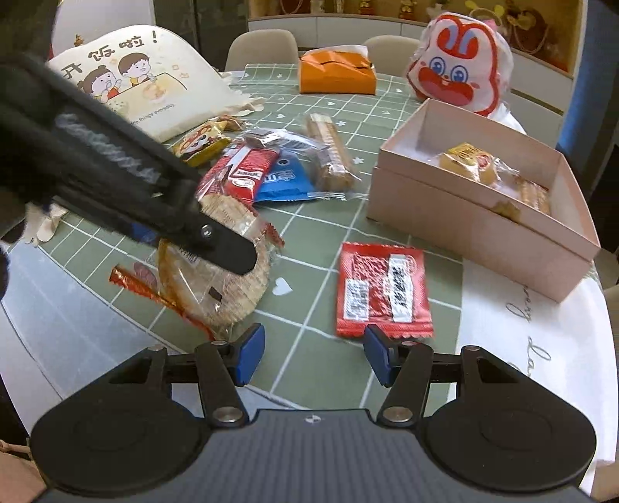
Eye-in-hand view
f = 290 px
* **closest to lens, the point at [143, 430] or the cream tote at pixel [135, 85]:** point at [143, 430]
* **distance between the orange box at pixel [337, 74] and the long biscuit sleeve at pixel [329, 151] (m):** 0.330
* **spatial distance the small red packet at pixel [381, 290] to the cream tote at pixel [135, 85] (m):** 0.440
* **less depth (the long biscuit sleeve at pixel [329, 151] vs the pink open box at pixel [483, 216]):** pink open box
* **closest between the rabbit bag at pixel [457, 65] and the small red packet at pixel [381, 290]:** small red packet
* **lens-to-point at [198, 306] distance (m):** 0.139
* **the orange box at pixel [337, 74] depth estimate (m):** 0.472
